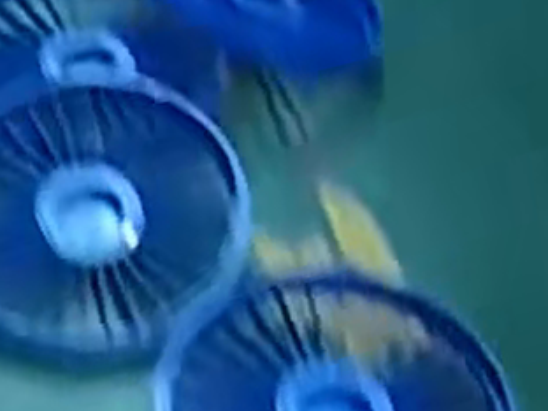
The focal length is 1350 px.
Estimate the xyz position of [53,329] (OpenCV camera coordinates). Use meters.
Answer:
(-0.059, 0.033, 0.359)

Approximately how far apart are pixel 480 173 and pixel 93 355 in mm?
219

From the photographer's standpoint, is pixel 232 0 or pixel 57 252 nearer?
pixel 57 252

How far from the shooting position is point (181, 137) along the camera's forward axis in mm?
398

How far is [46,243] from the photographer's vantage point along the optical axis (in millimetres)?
374

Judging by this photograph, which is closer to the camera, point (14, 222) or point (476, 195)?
point (14, 222)

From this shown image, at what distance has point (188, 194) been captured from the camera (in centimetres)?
39.0

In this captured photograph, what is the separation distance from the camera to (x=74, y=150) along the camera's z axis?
15.58 inches

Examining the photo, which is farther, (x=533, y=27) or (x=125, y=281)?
(x=533, y=27)

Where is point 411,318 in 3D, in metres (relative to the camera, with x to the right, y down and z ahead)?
(0.037, 0.030, 0.368)

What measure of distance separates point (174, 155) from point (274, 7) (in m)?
0.084

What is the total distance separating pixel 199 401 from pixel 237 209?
6.6 centimetres

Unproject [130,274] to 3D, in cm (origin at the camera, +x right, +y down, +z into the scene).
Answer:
(-4.0, 1.9, 37.3)

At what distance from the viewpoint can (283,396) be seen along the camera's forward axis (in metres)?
0.346

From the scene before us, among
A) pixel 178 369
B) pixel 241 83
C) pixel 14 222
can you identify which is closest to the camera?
pixel 178 369

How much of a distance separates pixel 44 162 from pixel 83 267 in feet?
0.123

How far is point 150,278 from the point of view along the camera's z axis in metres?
0.372

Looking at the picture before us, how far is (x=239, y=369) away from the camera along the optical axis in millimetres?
353

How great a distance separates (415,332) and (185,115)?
3.73 inches

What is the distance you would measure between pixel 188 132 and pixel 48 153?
0.138 ft

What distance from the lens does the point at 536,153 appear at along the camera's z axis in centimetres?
52.7

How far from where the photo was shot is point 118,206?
0.386m

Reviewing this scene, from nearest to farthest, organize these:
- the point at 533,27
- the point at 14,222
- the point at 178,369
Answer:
the point at 178,369, the point at 14,222, the point at 533,27
